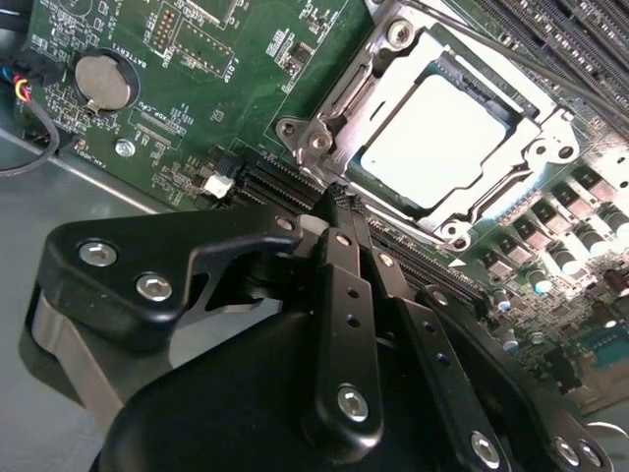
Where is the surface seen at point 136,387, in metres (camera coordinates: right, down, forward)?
(-0.029, 0.025, 0.063)

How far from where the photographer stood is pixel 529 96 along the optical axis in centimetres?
14.0

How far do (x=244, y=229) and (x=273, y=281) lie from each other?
0.065 feet

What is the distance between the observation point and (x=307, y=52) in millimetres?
137

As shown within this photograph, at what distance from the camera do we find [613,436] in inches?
7.38

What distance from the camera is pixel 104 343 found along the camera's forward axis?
6.7cm

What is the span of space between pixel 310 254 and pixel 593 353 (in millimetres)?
192

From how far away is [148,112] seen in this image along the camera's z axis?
0.15 meters

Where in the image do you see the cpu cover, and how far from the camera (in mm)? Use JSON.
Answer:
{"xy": [329, 104], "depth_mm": 142}

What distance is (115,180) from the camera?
0.17m

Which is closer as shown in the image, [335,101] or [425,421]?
[425,421]

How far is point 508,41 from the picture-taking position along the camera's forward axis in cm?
12.9

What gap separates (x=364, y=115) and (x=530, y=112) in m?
0.06

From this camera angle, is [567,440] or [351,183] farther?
[351,183]

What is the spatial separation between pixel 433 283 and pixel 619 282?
83 mm

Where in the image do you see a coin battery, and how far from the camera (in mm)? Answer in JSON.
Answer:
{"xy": [102, 82], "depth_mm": 142}

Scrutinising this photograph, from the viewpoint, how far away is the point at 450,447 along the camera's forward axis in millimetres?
63

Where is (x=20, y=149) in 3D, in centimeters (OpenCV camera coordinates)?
(-11.8, -3.4, 15.5)

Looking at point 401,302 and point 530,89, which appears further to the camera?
point 530,89
